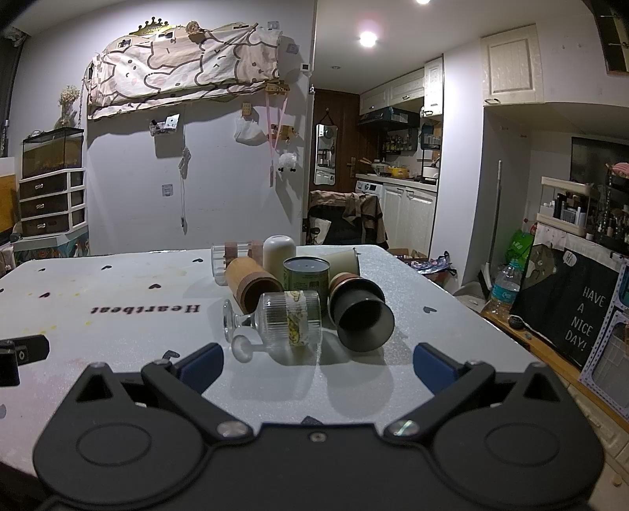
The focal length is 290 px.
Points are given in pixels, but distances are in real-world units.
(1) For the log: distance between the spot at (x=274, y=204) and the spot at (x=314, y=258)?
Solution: 91.5cm
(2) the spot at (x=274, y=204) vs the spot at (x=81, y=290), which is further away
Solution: the spot at (x=274, y=204)
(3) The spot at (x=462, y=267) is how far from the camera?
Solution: 168.0cm
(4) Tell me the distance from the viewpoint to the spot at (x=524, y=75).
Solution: 94.1cm
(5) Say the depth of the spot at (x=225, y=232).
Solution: 129.1cm
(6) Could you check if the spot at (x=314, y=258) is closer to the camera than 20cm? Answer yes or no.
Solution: no
